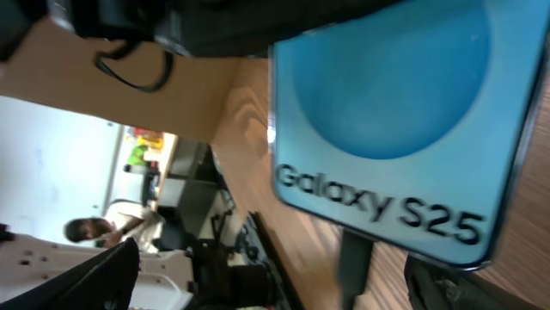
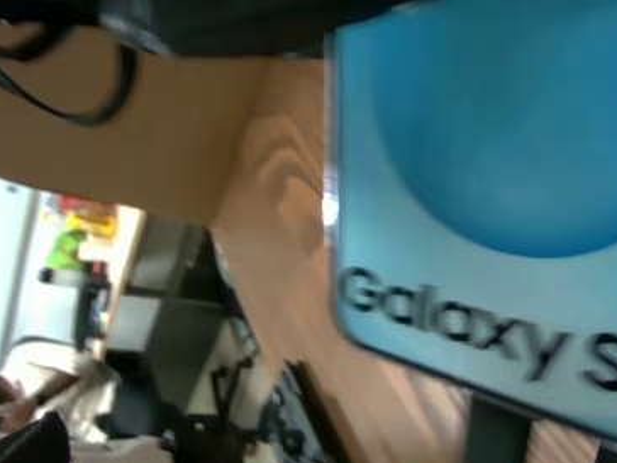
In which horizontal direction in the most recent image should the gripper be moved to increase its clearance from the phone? left
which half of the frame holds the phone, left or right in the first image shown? right
